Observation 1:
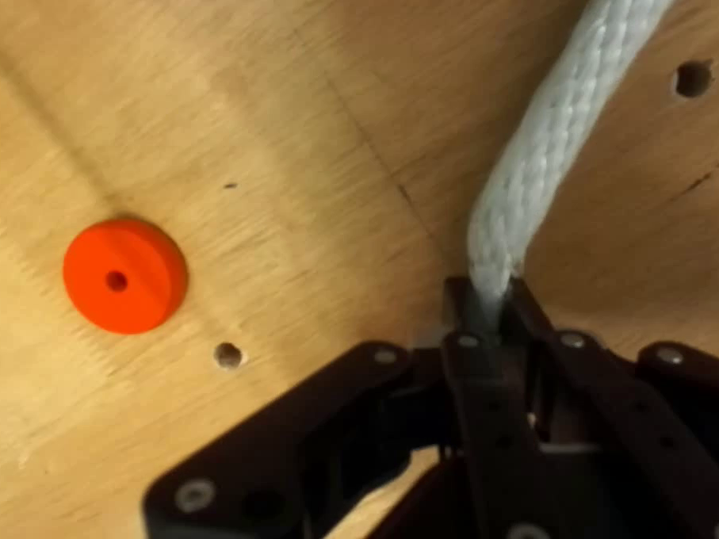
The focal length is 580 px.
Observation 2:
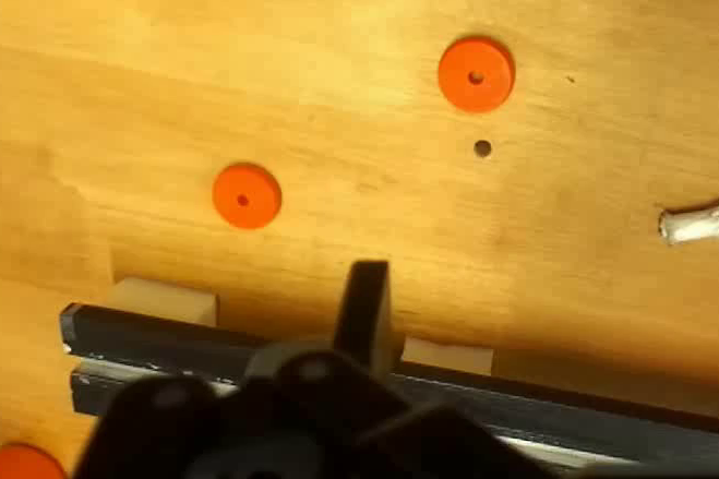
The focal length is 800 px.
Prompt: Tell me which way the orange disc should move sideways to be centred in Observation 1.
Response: Right

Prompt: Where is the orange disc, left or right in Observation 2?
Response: Right

